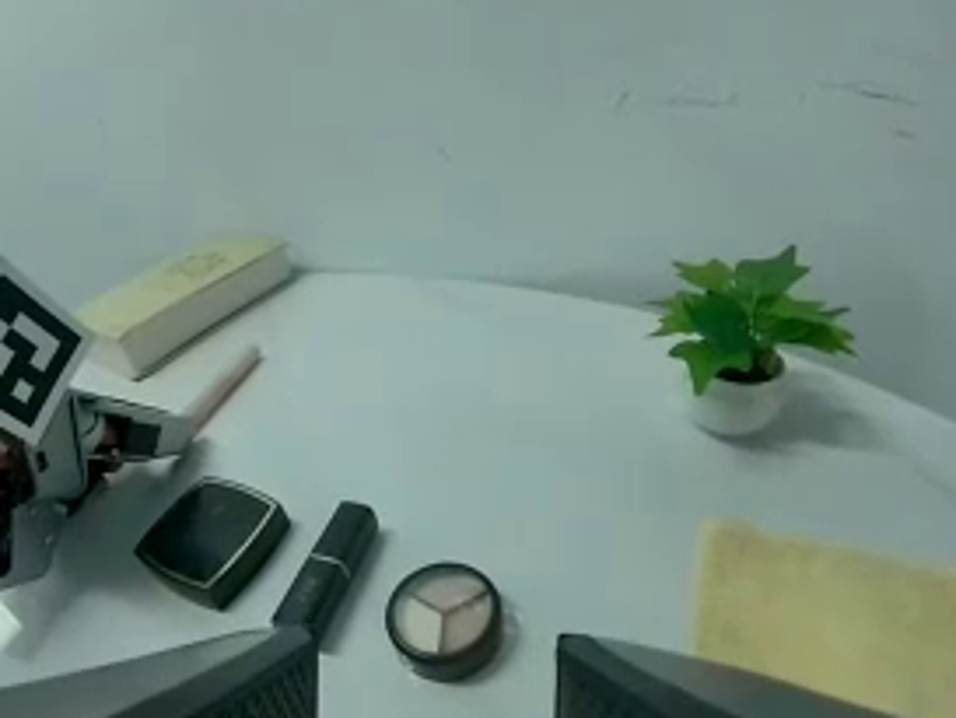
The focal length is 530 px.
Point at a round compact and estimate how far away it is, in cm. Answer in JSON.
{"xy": [439, 614], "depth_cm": 21.6}
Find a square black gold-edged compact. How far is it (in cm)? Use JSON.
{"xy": [215, 534], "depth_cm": 26.2}
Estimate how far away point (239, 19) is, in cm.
44.6
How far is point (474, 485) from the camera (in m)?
0.30
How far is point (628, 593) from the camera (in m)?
0.23
